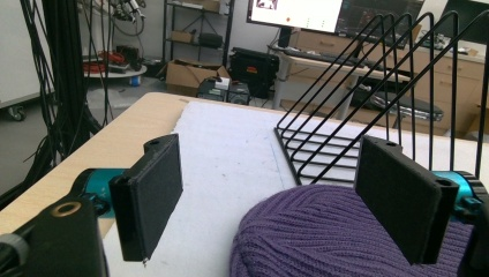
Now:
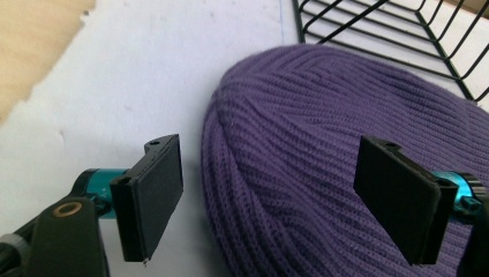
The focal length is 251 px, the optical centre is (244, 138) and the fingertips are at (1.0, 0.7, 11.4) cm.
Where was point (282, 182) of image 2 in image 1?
out of view
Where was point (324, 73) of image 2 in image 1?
[321, 206]
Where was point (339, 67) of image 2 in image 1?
[333, 199]
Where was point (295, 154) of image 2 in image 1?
out of view
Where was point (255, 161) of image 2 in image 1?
out of view
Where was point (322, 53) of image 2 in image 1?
[316, 191]
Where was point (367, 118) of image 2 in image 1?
[371, 239]
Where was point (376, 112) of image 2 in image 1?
[378, 233]
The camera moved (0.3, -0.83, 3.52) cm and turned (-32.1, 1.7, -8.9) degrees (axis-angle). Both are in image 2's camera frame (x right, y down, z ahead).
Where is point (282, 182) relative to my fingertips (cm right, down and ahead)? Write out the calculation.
Same point in image 1: out of view, so can't triangulate
Estimated depth ≈ 12.0 cm
Right of the camera = (x - centre x) * depth / focal length = (282 - 244) * 12.0 / 251 = 1.8 cm
Down from the camera = (y - centre y) * depth / focal length = (182 - 138) * 12.0 / 251 = 2.1 cm
From the fingertips = (right, down, depth) - fingertips = (1.8, 2.1, 12.0) - (1.0, 0.7, 11.4) = (0.8, 1.4, 0.6) cm
Is that point where the fingertips would close? maybe
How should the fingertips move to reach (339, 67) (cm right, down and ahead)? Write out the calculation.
Same point in image 1: (333, 199)
Lens distortion: small
Without the rotation = (333, 199) rotated by (32.1, -1.7, 8.9) degrees = (326, 68)
Parallax in x = 326 - 339 = -13 px
Pixels from centre = 326 - 244 = 82 px
Depth = (focal length * move right - pixels from centre * move ahead) / parallax = (251 * 0.3 - 82 * 3.52) / (-13) = (75.3 - 288.64) / (-13) = -213.34 / (-13) = 16.4 cm
Right of the camera = (x - centre x) * depth / focal length = (339 - 244) * 16.4 / 251 = 6.2 cm
Down from the camera = (y - centre y) * depth / focal length = (67 - 138) * 16.4 / 251 = -4.6 cm
From the fingertips = (right, down, depth) - fingertips = (6.2, -4.6, 16.4) - (1.0, 0.7, 11.4) = (5.2, -5.3, 5.0) cm
Is that point where the fingertips would close? no
